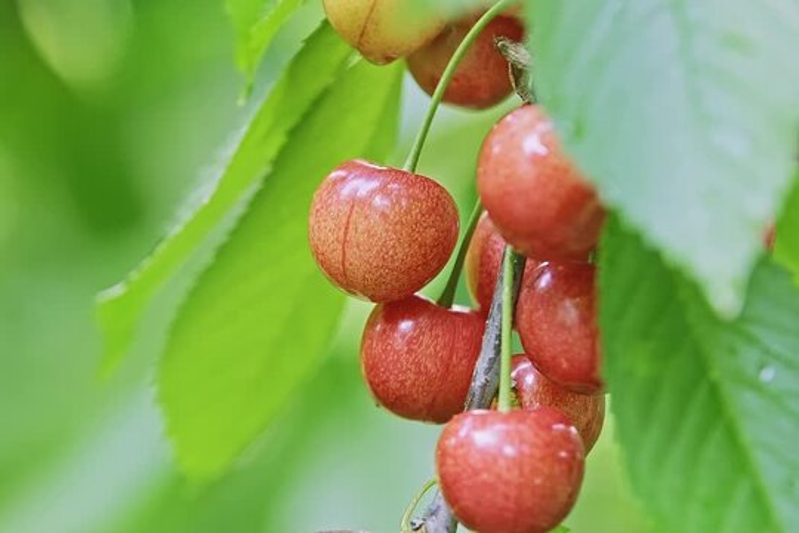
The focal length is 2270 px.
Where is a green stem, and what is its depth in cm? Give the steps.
Location: (506, 330)
Edges: (503, 412), (508, 246)
Span in pixels = sqrt((508 - 503)^2 + (412 - 246)^2) = 166 px
Real span: about 2.4 cm
Depth = focal length * real span / span in pixels = 2270 * 2.4 / 166 = 32.8 cm
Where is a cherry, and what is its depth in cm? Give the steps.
Location: (537, 190)
Edges: (500, 120), (574, 259)
Span in pixels = sqrt((574 - 500)^2 + (259 - 120)^2) = 157 px
Real span: about 2.1 cm
Depth = focal length * real span / span in pixels = 2270 * 2.1 / 157 = 30.4 cm
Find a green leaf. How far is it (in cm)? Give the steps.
Location: (267, 287)
Edges: (187, 471), (367, 65)
Span in pixels = sqrt((367 - 187)^2 + (471 - 65)^2) = 444 px
Real span: about 7.9 cm
Depth = focal length * real span / span in pixels = 2270 * 7.9 / 444 = 40.4 cm
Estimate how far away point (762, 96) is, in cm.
26.8
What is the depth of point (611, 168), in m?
0.27
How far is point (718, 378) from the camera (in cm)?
29.8
